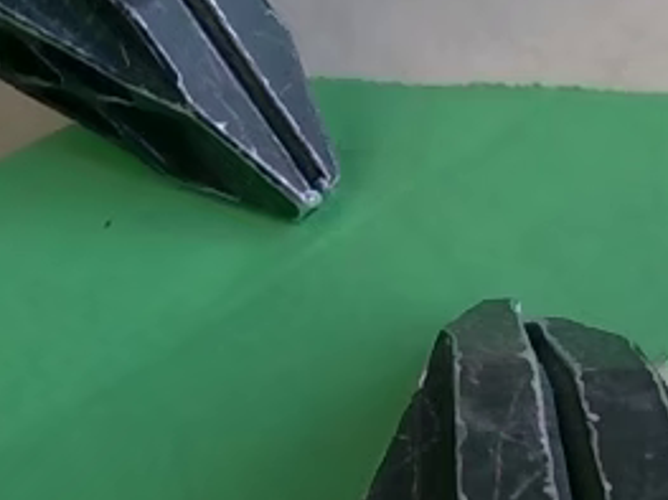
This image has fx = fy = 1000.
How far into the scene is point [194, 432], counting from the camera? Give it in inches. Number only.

4.3

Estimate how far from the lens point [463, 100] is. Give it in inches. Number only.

5.1

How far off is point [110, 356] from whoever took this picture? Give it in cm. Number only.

11.8

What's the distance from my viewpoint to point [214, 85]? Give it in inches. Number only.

4.5

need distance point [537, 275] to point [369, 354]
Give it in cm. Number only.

2.1

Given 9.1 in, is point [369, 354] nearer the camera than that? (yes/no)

yes

